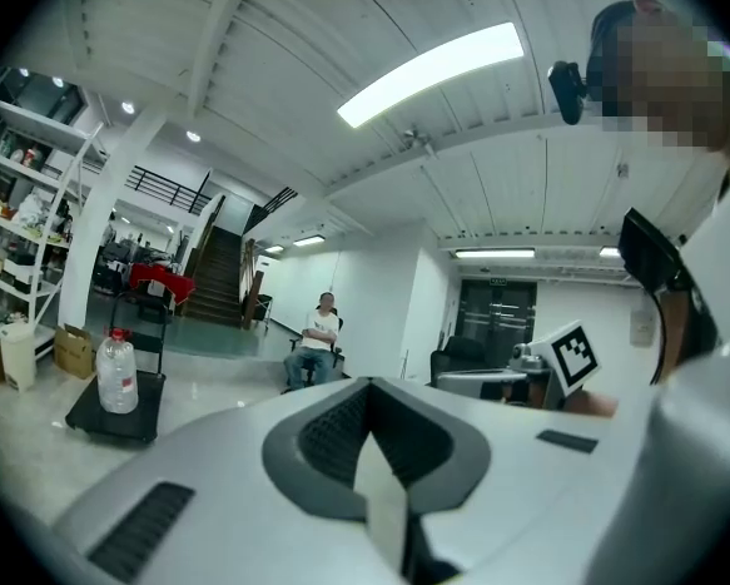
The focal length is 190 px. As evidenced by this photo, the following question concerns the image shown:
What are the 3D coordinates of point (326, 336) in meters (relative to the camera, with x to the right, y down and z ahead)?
(-0.490, 0.555, 2.332)

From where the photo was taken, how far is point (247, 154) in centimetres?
175.6

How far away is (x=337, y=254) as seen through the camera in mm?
4155

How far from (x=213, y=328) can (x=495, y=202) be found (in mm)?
4889

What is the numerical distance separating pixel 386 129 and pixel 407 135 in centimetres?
49.9

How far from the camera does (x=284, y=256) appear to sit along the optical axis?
6.195 m

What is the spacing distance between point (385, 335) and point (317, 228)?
2.945 m

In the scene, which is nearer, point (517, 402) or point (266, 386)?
point (517, 402)

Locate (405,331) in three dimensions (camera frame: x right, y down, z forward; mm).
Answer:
(579, 567, 2674)

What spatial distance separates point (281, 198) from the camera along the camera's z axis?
4.875m

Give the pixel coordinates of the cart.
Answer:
(134, 417)

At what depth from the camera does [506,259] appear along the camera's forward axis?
3.442 metres

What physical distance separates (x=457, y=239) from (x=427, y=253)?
703 millimetres

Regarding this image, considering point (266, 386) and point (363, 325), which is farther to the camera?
point (363, 325)

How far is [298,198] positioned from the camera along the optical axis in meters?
3.262

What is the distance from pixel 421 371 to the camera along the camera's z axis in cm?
316.9

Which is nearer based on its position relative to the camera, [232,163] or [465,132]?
[465,132]

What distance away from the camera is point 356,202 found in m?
2.845
